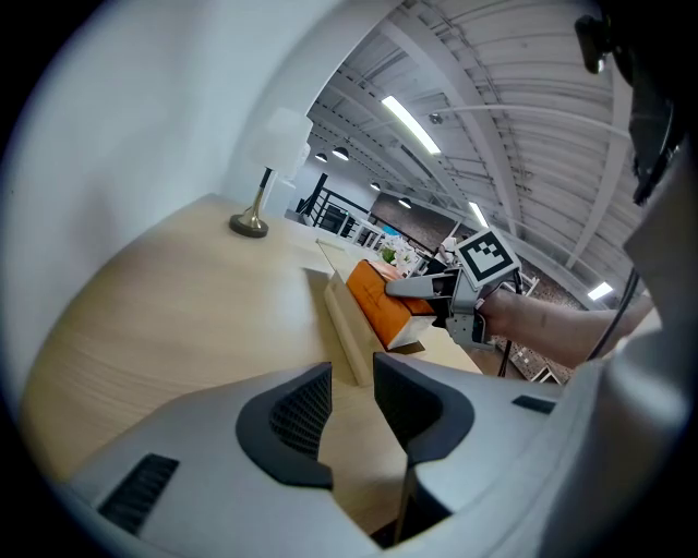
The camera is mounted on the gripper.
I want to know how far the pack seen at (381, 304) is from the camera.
26 cm
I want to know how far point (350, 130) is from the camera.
355 cm
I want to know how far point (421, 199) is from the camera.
502 cm
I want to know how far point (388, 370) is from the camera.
9 cm
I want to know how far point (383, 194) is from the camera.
542 cm
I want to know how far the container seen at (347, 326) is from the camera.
29 cm
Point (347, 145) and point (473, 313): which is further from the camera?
Point (347, 145)
